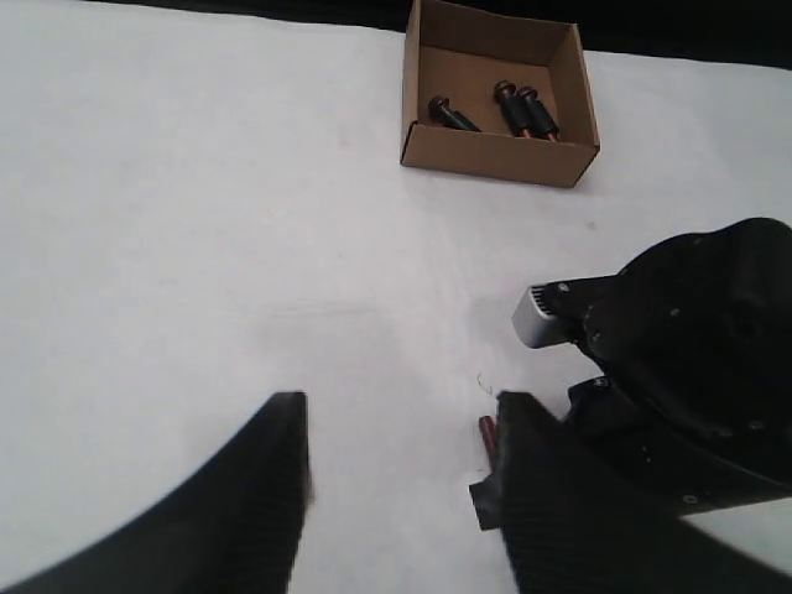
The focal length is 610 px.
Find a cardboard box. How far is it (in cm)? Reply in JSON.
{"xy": [460, 48], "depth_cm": 58.4}
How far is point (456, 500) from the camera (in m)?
0.376
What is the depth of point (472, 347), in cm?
43.2
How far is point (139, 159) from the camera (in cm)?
46.6
